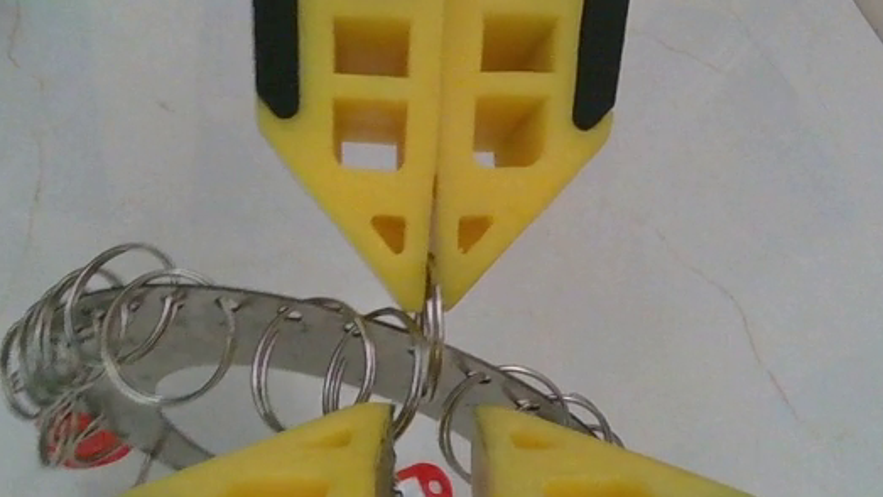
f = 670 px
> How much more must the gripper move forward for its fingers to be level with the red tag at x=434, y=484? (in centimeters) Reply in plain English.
11.4 cm along the approach axis.
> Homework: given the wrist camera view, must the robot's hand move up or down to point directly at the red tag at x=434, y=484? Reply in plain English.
Camera frame says down.
